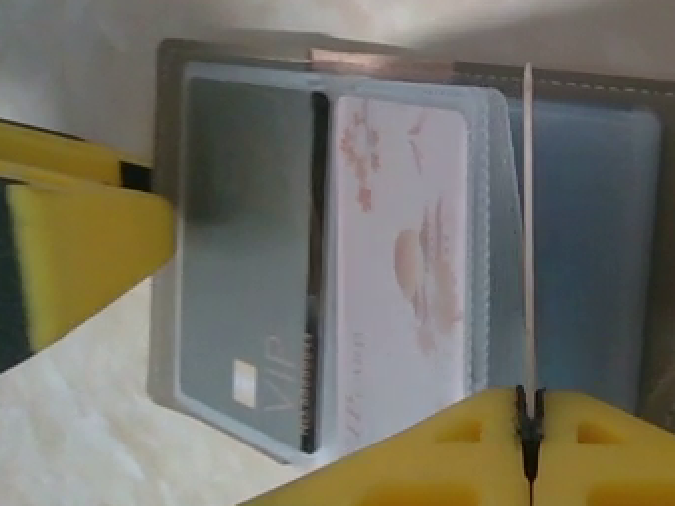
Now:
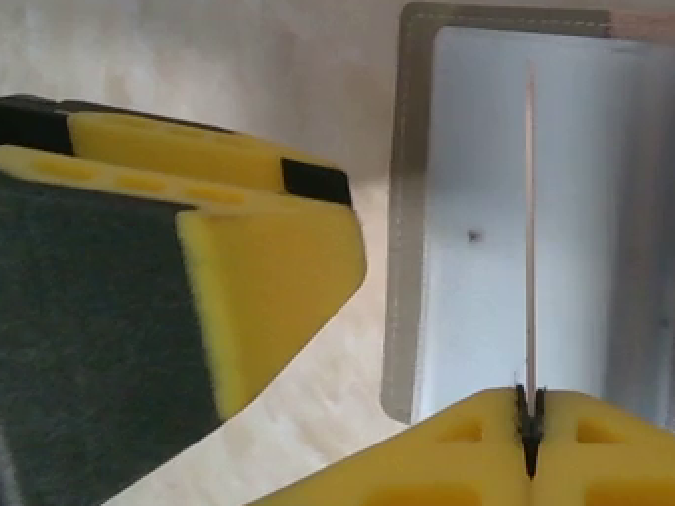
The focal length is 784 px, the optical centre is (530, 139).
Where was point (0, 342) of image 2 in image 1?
out of view
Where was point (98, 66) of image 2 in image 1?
out of view
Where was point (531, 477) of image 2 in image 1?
on the gripper
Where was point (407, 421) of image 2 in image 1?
[206, 411]
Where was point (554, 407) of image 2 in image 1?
on the gripper
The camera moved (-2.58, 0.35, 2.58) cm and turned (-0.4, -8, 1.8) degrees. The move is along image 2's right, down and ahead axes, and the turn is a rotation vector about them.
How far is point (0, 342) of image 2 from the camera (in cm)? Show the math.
Match in image 1: out of view, so can't triangulate
Depth by eye ≈ 11.2 cm
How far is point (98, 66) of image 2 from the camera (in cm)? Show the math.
Match in image 1: out of view, so can't triangulate
Depth by eye ≈ 32.7 cm
